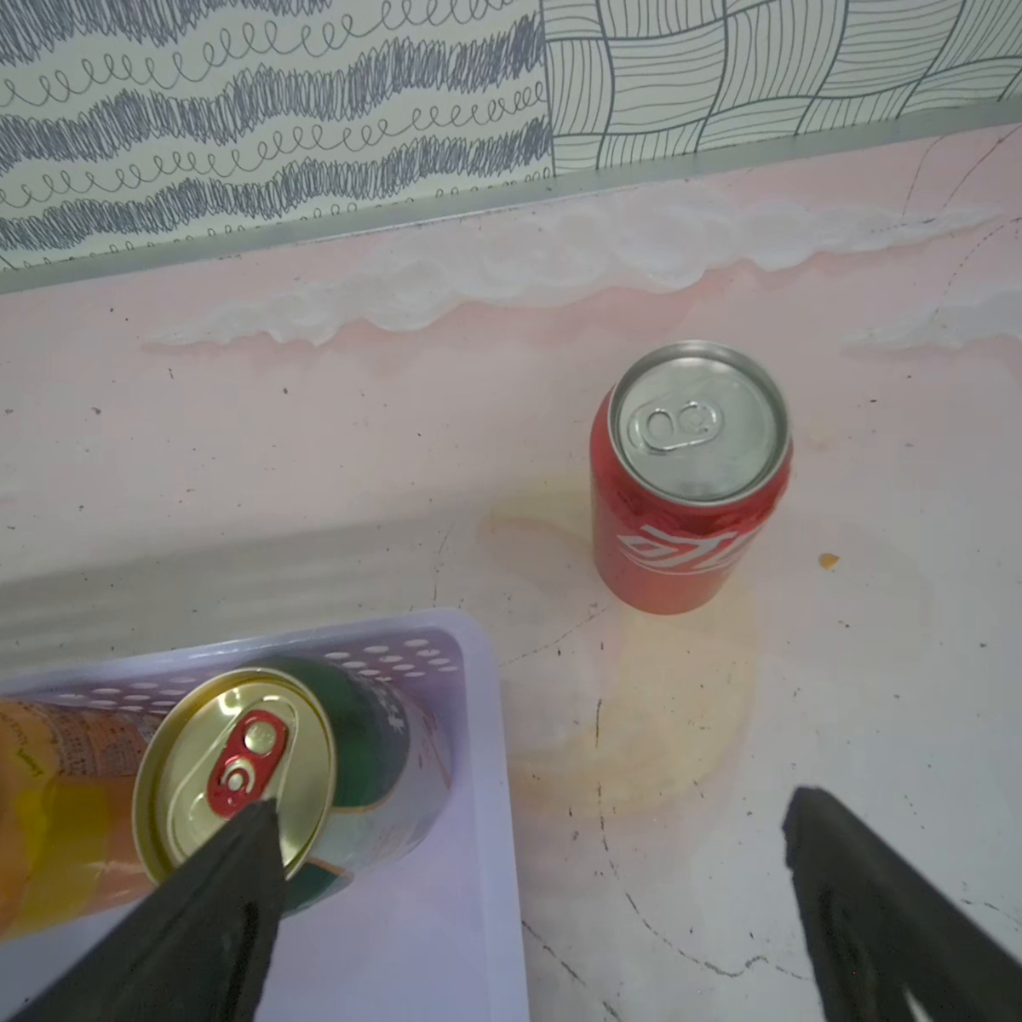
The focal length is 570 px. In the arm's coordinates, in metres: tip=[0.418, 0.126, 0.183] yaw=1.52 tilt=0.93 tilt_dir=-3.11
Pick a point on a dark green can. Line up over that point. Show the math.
Dark green can: pixel (216, 751)
Going straight down, the gripper lands at: (574, 816)
Error right in the picture ≈ -0.090 m
Error up in the picture ≈ 0.014 m
Picture right, in the arm's axes = (cos(yaw), sin(yaw)) = (cos(1.52), sin(1.52)) = (0.051, 0.999)
Picture up, in the arm's axes = (-sin(yaw), cos(yaw)) = (-0.999, 0.051)
Move = error right · picture right + error up · picture up = -0.090 · (0.051, 0.999) + 0.014 · (-0.999, 0.051) = (-0.019, -0.089) m
Goal = tip + move = (0.418, 0.126) + (-0.019, -0.089) = (0.399, 0.037) m
Length of the move = √((-0.019)² + (-0.089)²) = 0.091 m
Lined up to begin with (within 0.02 m)? 0.091 ≥ 0.02, so no
